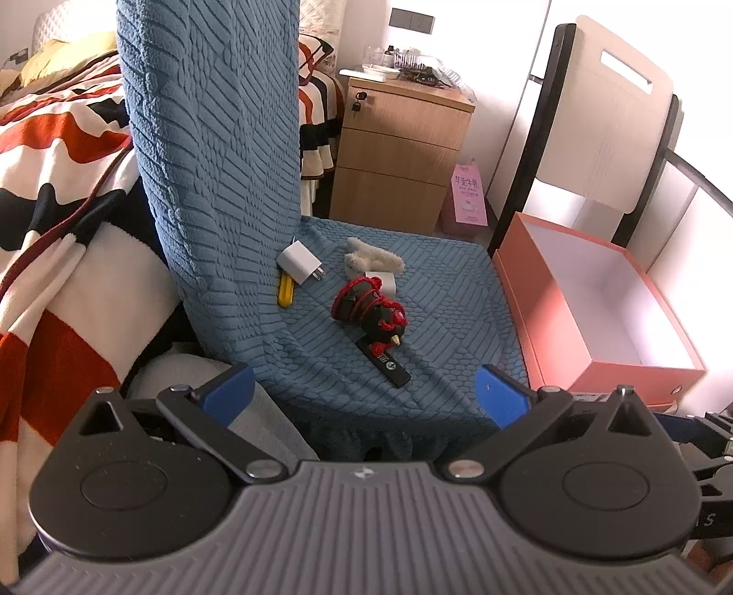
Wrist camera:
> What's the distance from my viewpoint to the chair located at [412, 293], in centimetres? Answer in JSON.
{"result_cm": 51.2}
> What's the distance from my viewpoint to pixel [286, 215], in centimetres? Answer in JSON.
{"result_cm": 49.1}
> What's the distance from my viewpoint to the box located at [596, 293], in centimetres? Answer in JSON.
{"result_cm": 60.6}
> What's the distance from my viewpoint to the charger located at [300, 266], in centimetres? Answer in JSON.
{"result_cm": 46.5}
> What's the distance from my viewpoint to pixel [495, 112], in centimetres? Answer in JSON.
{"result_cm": 130.6}
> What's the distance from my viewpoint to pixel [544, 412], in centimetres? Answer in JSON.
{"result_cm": 7.3}
